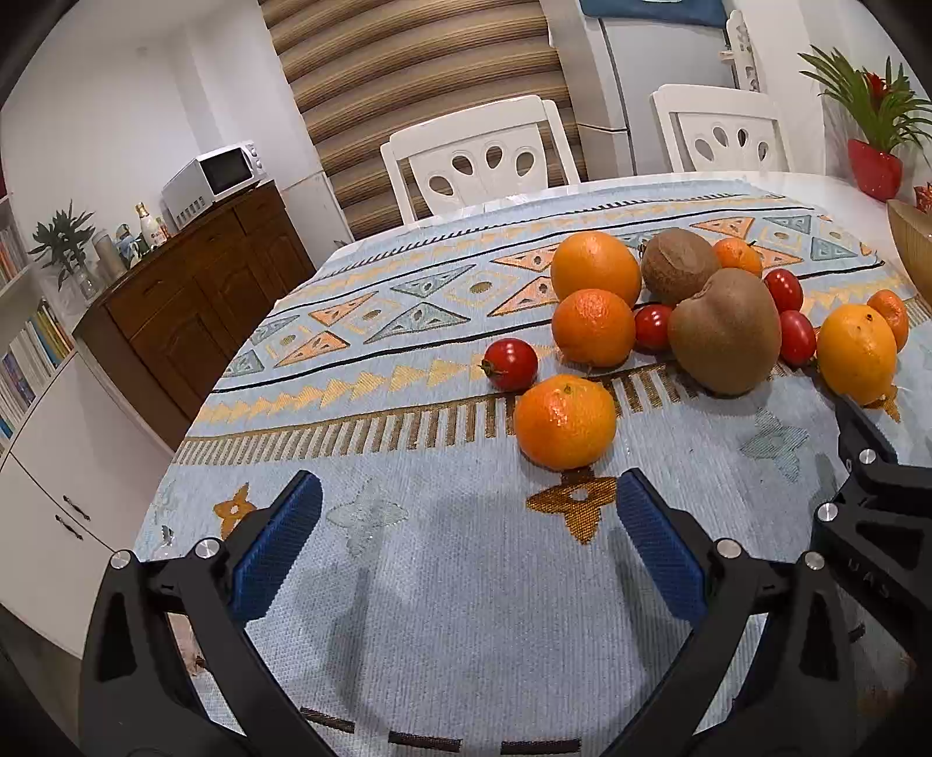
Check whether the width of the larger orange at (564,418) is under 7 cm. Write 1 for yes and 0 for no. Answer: 1
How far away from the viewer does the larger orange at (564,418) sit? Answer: 13.7 cm
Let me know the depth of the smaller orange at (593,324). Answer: 16.7 cm
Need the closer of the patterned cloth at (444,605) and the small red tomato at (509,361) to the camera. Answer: The patterned cloth
